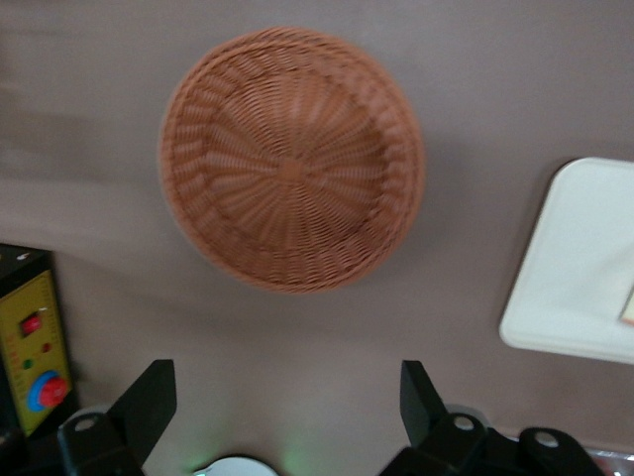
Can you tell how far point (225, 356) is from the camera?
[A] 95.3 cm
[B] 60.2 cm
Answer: B
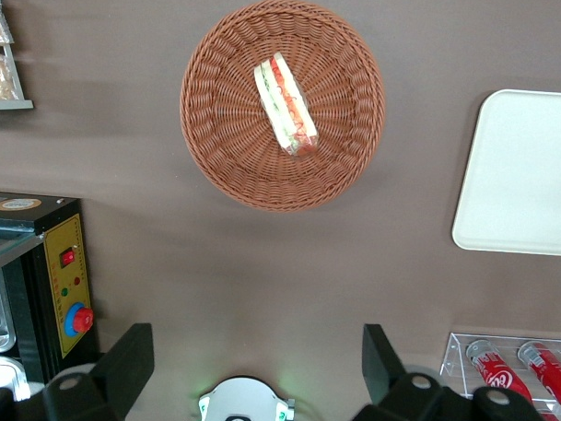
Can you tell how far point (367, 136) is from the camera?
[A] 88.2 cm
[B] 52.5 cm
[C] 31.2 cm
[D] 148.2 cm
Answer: B
